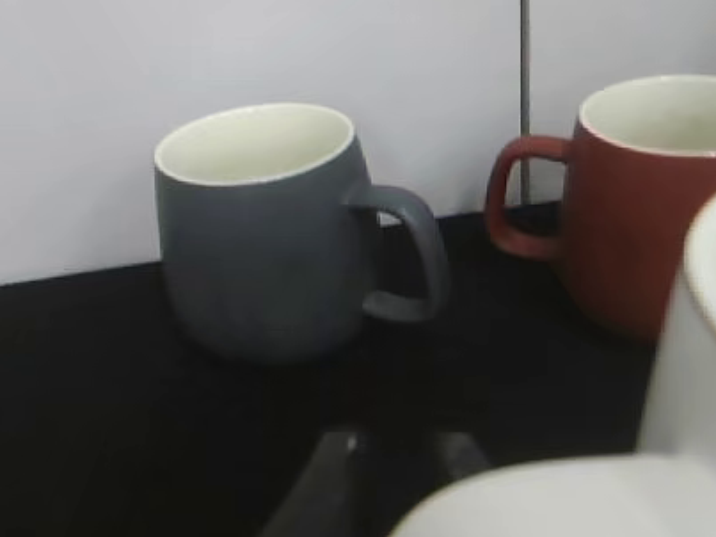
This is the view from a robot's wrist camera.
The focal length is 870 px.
Could you estimate how far the spot at <260, 438> is from the camera in cm?
Answer:
30.7 cm
Is it the spot at <237, 56> or the spot at <262, 470> that's farther from the camera?
Answer:
The spot at <237, 56>
Please report the distance between the lens and the spot at <70, 251>. [cm]
Answer:
42.1 cm
The spot at <544, 96> further away than the spot at <466, 349>?
Answer:
Yep
